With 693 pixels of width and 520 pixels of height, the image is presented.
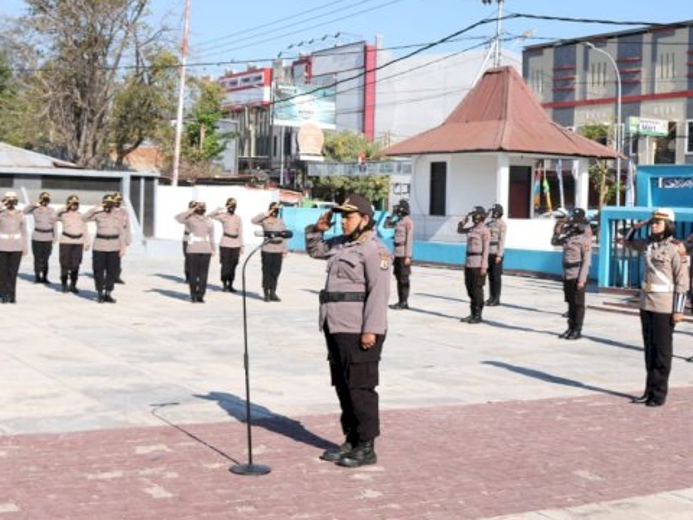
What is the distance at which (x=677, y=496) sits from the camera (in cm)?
712

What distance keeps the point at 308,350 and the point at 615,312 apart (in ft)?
25.4

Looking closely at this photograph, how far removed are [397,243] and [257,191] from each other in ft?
70.2

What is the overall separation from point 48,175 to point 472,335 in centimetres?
1847

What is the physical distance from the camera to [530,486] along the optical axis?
728 centimetres

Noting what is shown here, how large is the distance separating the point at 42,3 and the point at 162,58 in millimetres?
5268

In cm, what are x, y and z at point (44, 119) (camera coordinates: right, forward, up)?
(-1275, 4682, 594)

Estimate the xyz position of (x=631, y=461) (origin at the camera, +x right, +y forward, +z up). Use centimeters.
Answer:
(208, 810, -147)

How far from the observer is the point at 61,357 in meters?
12.3

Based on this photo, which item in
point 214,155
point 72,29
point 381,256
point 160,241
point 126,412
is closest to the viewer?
point 381,256

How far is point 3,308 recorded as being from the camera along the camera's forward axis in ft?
56.0

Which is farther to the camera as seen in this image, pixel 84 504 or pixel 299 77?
pixel 299 77

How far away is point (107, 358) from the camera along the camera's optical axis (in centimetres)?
1227

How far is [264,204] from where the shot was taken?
39851 millimetres

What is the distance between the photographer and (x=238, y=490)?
22.7ft

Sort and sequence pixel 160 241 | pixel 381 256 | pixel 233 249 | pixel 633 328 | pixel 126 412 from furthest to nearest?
pixel 160 241, pixel 233 249, pixel 633 328, pixel 126 412, pixel 381 256

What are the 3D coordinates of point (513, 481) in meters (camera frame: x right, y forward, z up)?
(1.10, 7.38, -1.47)

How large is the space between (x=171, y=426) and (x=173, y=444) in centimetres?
63

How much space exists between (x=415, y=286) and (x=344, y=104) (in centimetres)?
5167

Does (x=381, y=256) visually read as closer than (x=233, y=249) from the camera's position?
Yes

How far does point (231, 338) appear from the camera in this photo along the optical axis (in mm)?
14346

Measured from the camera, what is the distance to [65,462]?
24.4ft

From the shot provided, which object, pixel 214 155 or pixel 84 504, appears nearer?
pixel 84 504
